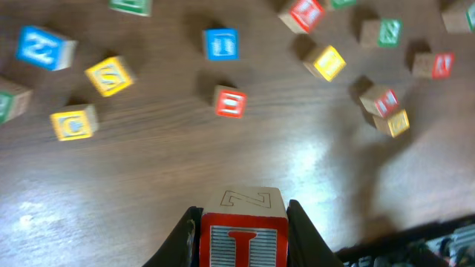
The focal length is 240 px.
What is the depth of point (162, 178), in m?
0.326
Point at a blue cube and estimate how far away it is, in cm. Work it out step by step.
Location: (221, 38)
Endpoints: (204, 44), (238, 44)
Span in pixels = 238 - 204 = 34 px
Physical span: about 3.6 cm
Distance from the camera = focal length * physical span / span in pixels = 240 * 3.6 / 34 = 25.4 cm
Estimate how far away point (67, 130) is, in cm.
24.8
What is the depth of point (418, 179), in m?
0.452
